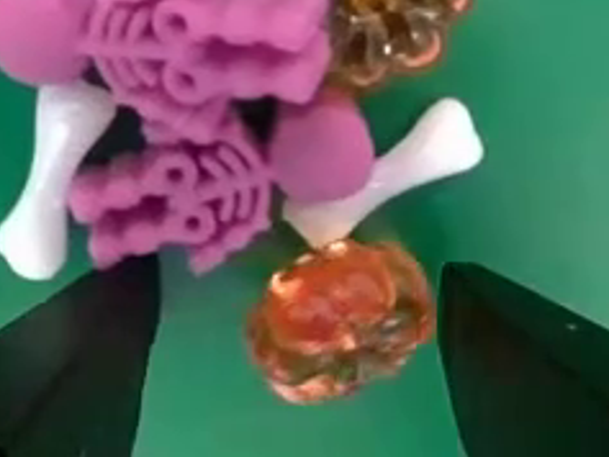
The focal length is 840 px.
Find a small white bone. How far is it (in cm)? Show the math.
Pixel: (435, 152)
Edges: (303, 237), (471, 123)
Span in the image = √((471 - 303)² + (237 - 123)²) = 203 px
True span ≈ 2.5 cm
Distance from the camera = focal length × true span / span in the image = 840 × 2.5 / 203 = 10.3 cm
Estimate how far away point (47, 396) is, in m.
0.07
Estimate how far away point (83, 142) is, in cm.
9.6
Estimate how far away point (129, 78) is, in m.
0.09
